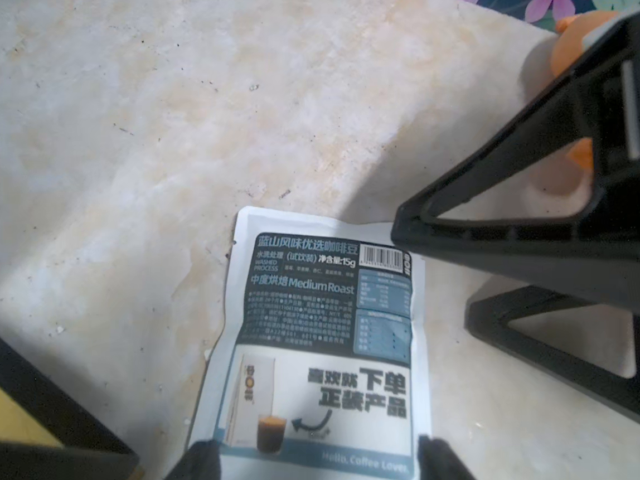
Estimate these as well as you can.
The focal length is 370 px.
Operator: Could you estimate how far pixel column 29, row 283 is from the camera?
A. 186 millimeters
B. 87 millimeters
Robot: A
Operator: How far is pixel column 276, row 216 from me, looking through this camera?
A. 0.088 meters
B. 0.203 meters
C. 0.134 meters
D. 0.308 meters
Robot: B
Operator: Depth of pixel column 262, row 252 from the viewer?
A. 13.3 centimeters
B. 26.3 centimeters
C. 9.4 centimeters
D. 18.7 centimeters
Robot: D
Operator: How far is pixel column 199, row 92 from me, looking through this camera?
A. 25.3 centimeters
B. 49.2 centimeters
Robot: A
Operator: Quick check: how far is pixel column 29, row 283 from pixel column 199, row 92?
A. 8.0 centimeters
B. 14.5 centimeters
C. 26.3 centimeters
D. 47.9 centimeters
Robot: B
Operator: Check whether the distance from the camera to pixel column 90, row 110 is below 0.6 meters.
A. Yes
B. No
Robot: A
